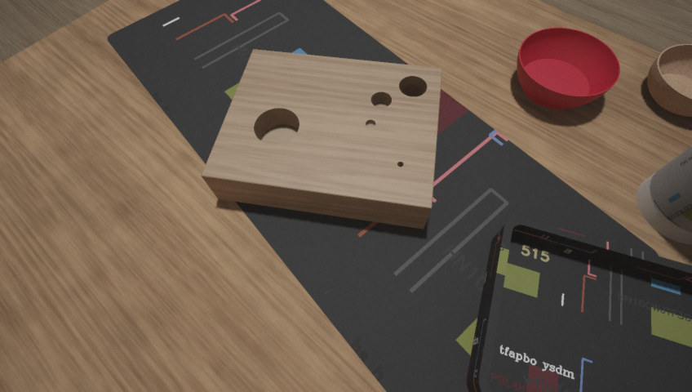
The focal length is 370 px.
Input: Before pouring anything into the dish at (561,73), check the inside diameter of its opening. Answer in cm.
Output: approximately 7.9 centimetres
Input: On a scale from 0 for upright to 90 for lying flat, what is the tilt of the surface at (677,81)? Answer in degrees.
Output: approximately 90°
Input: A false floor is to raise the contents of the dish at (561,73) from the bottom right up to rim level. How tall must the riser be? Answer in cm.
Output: approximately 2.6 centimetres
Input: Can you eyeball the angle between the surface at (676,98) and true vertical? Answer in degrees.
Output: approximately 4°
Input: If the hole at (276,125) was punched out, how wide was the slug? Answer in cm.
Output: approximately 3.5 centimetres
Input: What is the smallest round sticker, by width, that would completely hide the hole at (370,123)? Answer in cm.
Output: approximately 0.8 centimetres
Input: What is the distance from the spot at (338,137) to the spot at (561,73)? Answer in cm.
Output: approximately 22.4 centimetres
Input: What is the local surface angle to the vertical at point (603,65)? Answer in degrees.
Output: approximately 20°
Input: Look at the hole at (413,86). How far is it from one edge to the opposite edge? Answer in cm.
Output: approximately 2.3 centimetres
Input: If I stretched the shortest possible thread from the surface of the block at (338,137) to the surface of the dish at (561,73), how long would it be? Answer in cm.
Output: approximately 6.9 centimetres
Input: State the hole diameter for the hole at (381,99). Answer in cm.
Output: approximately 1.6 centimetres
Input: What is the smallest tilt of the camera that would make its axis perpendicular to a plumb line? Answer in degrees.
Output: approximately 62°
